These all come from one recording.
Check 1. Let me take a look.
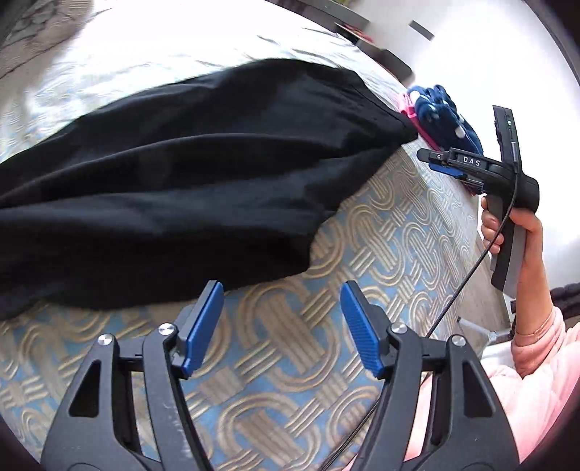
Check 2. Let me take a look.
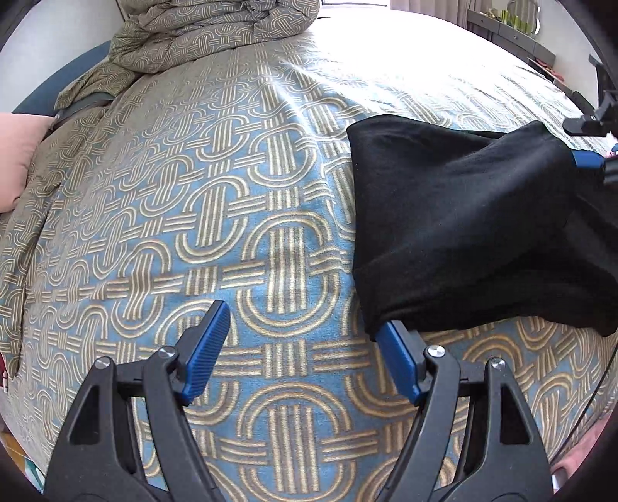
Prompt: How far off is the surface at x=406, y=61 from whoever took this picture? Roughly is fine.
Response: 32 centimeters

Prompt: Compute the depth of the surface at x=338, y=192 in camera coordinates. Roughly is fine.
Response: 18 centimeters

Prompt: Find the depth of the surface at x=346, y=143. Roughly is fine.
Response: 21 centimeters

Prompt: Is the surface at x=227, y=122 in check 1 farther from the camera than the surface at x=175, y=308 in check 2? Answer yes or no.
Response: yes

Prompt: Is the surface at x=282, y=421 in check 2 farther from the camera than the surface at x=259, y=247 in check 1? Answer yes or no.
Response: no

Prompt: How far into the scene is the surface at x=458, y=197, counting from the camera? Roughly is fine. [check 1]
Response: 40 centimeters

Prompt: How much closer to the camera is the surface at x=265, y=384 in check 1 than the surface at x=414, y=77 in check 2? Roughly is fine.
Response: 15 centimeters

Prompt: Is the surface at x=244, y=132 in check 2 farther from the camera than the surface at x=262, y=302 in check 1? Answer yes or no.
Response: yes

